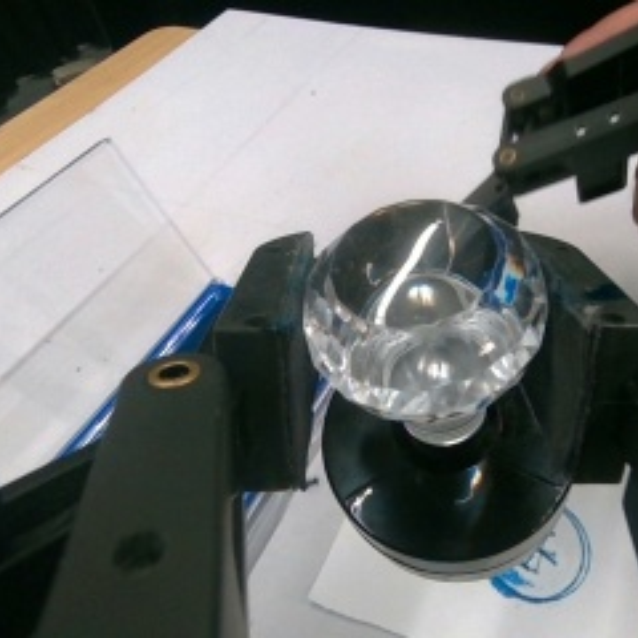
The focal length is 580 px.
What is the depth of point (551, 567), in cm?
20.8
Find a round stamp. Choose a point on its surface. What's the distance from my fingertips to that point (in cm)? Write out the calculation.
Where the fingertips would meet: at (409, 294), depth: about 10.8 cm
Round stamp: at (546, 578), depth: about 20.5 cm
Ahead = object depth - fingertip depth = 20.5 - 10.8 = 9.7 cm
Right of the fingertips: about 5.3 cm
Down from the fingertips: about 9.7 cm
Distance = sqrt(ahead^2 + right^2 + down^2) = sqrt(9.7^2 + 5.3^2 + 9.7^2) = 14.7 cm
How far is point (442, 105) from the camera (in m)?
0.430
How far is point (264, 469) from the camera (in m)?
0.086
